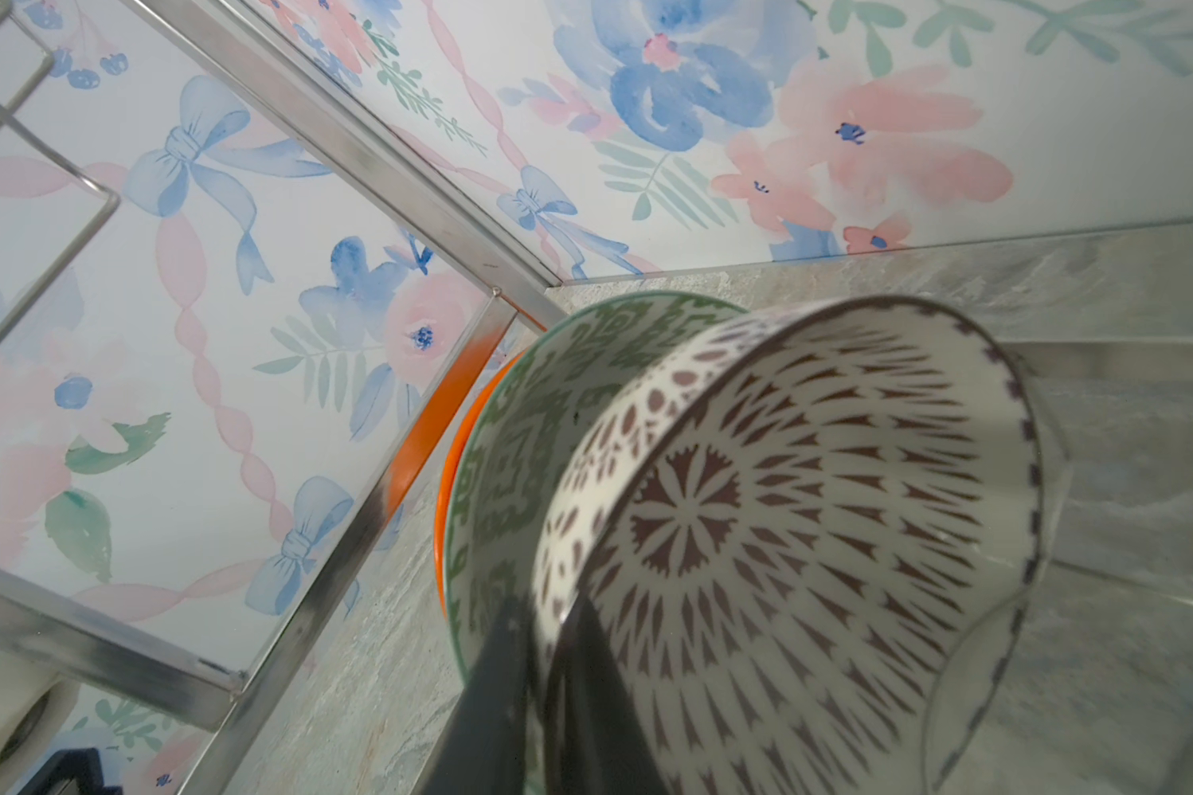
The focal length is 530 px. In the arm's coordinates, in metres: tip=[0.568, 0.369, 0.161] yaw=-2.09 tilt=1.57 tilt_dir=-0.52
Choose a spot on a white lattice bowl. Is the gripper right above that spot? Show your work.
White lattice bowl: at (869, 620)
Spot straight below the gripper: (760, 772)
Error right in the picture ≈ 0.033 m
Error up in the picture ≈ 0.021 m
Picture right, in the arm's axes = (cos(yaw), sin(yaw)) = (cos(-2.09), sin(-2.09)) = (-0.496, -0.868)
Picture up, in the arm's axes = (-sin(yaw), cos(yaw)) = (0.868, -0.496)
Move = error right × picture right + error up × picture up = 0.033 × (-0.496, -0.868) + 0.021 × (0.868, -0.496) = (0.002, -0.039) m
Target = tip + move = (0.568, 0.369) + (0.002, -0.039) = (0.570, 0.330) m
Length of the move = √(0.002² + (-0.039)²) = 0.039 m
Lined up (within 0.02 m)? 0.039 ≥ 0.02, so no
